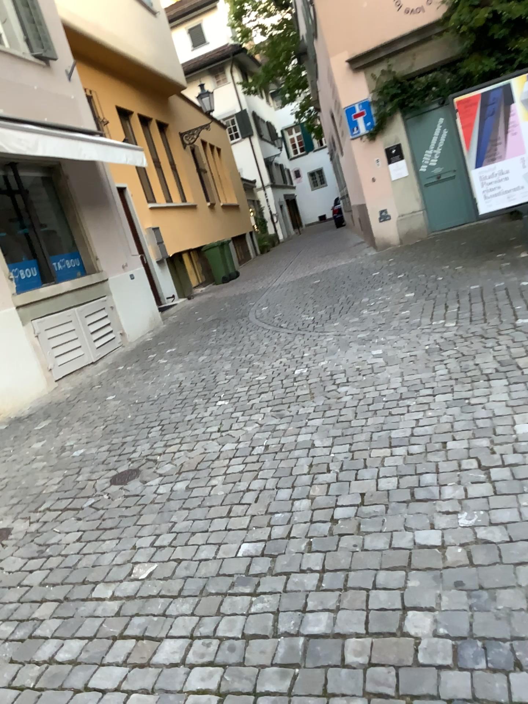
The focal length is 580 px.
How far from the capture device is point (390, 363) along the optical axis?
4.30 meters

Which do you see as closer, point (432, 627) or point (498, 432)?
point (432, 627)

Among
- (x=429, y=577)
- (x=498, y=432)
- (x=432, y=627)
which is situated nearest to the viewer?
(x=432, y=627)

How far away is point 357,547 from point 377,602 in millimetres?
330

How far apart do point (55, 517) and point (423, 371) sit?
248cm

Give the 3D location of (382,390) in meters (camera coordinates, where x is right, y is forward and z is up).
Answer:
(0.78, 3.81, -0.30)

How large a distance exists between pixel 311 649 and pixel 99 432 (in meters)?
3.04

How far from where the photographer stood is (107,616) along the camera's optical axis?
2.23 metres

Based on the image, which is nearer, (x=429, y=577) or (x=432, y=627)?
(x=432, y=627)

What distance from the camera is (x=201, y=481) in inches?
126

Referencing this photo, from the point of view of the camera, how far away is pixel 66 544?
2.90 metres

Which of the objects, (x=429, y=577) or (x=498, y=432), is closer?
(x=429, y=577)

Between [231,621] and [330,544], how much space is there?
51cm

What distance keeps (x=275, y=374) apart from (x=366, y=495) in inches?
86.9

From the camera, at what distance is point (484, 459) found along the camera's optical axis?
2660 mm

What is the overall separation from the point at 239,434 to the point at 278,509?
1.04 m

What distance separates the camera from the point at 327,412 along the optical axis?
3688 mm

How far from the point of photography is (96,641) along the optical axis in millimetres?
2104

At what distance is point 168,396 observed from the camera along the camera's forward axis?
4914mm

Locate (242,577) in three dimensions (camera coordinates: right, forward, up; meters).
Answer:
(-0.08, 2.27, -0.90)

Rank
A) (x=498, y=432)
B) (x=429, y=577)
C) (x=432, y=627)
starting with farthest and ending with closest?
(x=498, y=432) > (x=429, y=577) > (x=432, y=627)

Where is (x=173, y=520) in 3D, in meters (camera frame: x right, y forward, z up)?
(-0.44, 2.85, -0.85)

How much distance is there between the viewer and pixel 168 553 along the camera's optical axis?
8.42 feet
